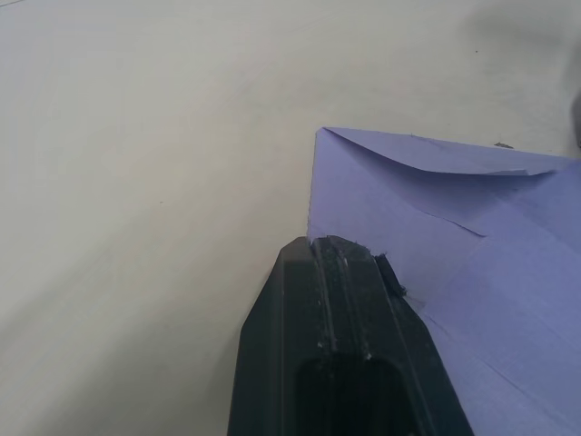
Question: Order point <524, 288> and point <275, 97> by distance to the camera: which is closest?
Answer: Point <524, 288>

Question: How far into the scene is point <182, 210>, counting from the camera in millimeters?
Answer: About 112 millimeters

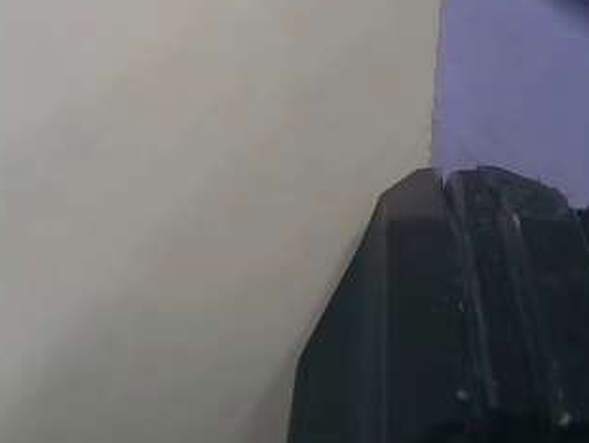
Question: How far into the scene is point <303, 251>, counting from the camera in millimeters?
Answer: About 96 millimeters

